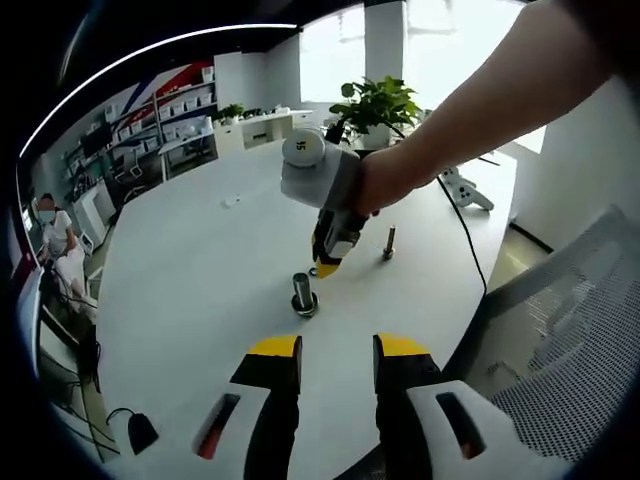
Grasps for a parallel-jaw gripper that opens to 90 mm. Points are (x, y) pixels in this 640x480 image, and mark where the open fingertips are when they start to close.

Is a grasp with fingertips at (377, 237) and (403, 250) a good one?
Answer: Yes

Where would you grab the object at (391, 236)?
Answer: [[375, 237], [405, 249]]

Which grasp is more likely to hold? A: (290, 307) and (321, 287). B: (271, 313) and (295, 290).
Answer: A

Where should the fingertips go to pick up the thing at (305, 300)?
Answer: [[288, 297], [318, 291]]

